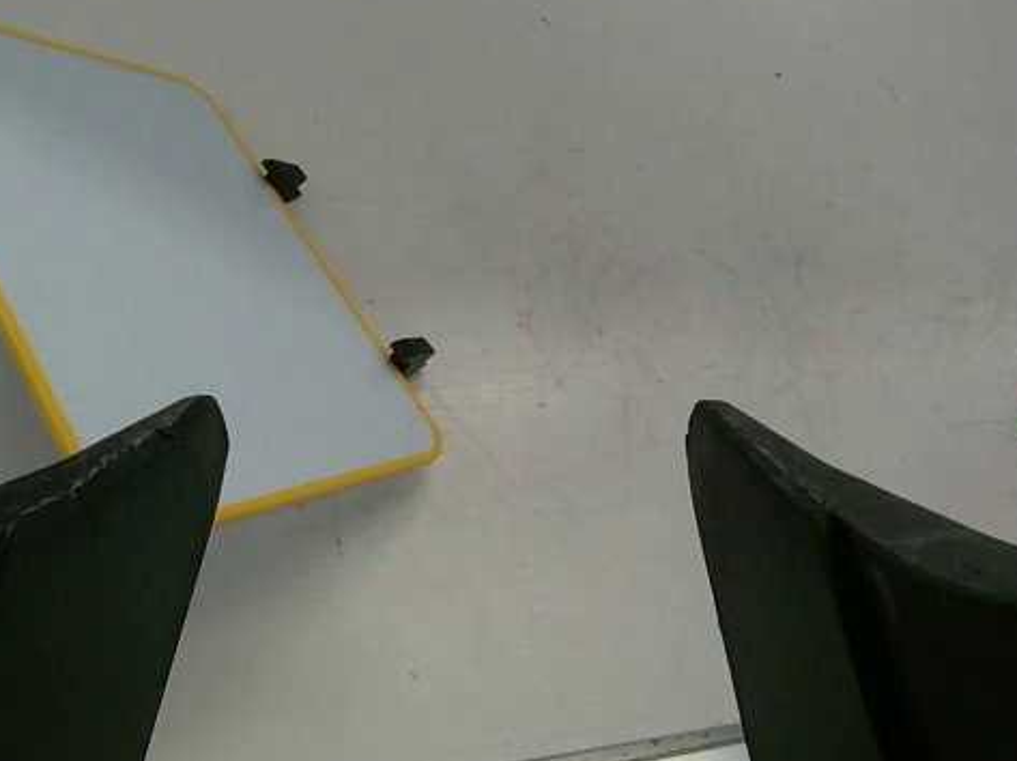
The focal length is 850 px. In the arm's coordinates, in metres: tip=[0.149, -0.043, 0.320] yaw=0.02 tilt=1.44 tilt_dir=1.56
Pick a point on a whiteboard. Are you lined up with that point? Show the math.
Whiteboard: at (147, 276)
Spot straight below the gripper: (324, 686)
Gap right in the image ≈ -0.104 m
Gap up in the image ≈ 0.155 m
Image right, in the arm's axes = (cos(yaw), sin(yaw)) = (cos(0.02), sin(0.02)) = (1.000, 0.020)
Image up, in the arm's axes = (-sin(yaw), cos(yaw)) = (-0.020, 1.000)
Move = gap right × image right + gap up × image up = -0.104 × (1.000, 0.020) + 0.155 × (-0.020, 1.000) = (-0.107, 0.153) m
Goal = tip + move = (0.149, -0.043) + (-0.107, 0.153) = (0.042, 0.110) m
Length of the move = √((-0.107)² + 0.153²) = 0.187 m
Lined up (within 0.02 m)? 0.187 ≥ 0.02, so no
